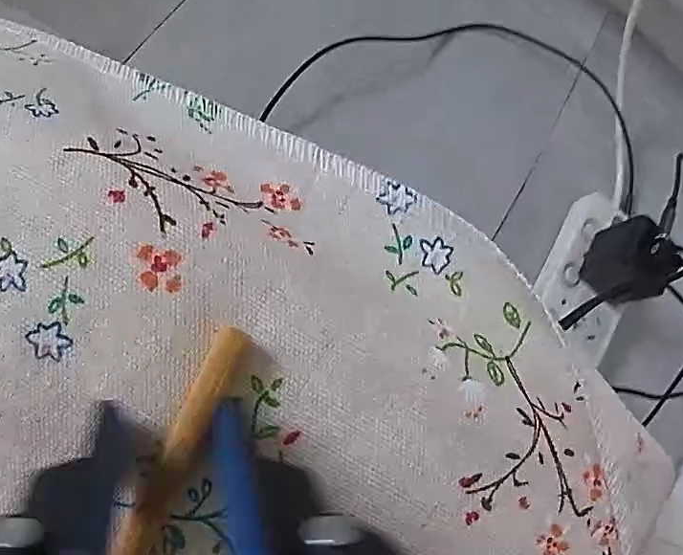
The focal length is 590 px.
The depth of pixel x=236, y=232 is 5.1 inches.
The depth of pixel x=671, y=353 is 17.9 inches.
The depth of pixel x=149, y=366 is 4.7 inches.
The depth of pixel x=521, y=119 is 17.9 inches.
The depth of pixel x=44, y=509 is 3.0 inches.
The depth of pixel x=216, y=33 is 16.2 inches.
